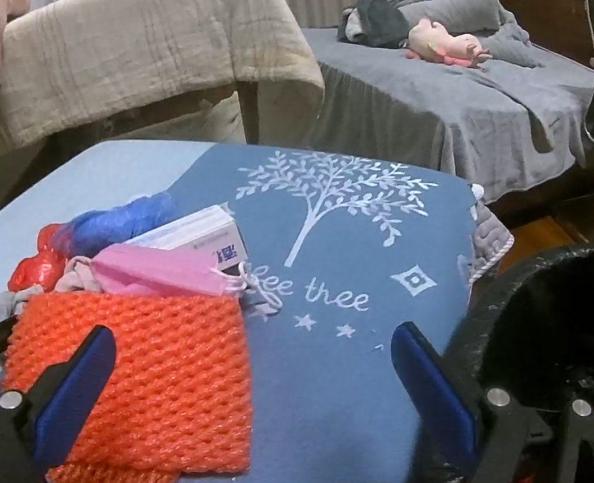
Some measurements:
Seen from the camera, which is farther off, point (244, 361) or the beige blanket at (153, 42)? Reply in plain English. It may not be in the frame, in which case answer "n/a".

The beige blanket at (153, 42) is the more distant one.

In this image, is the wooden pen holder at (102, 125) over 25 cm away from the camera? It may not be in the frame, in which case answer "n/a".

n/a

